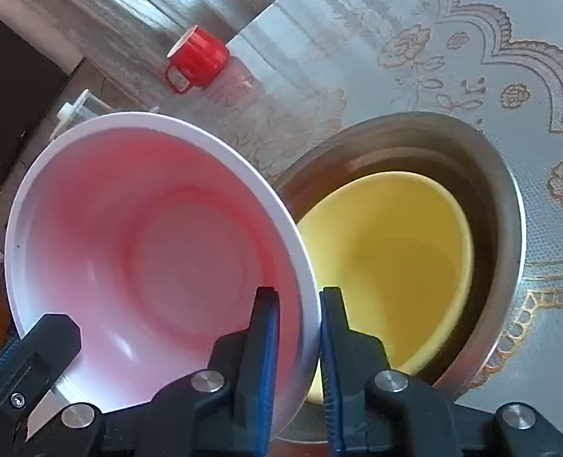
Q: From the camera, how far is the red mug at (x=200, y=59)?
A: 666 millimetres
Q: Is the gap between the camera and the steel basin at (x=501, y=202) smaller than 300 millimetres? (yes/no)
A: Yes
Q: Which one is deeper in the image, pixel (x=429, y=66) or the yellow bowl at (x=395, y=257)?
A: Pixel (x=429, y=66)
Q: How much farther than pixel (x=260, y=304) is pixel (x=449, y=294) from the camera?
A: 80 millimetres
Q: Under 47 millimetres from the camera, pixel (x=311, y=308)? (yes/no)
A: No
Q: If you measured straight from the red mug at (x=200, y=59) to the yellow bowl at (x=395, y=257) with a ruler, what would you get?
A: 573 millimetres
Q: Pixel (x=100, y=310) vs pixel (x=159, y=27): is the first one nearer the camera? (yes/no)
A: Yes
Q: How far would I have to move to get from pixel (x=449, y=294) to the steel basin at (x=501, y=202) in a straight line?
A: 66 millimetres
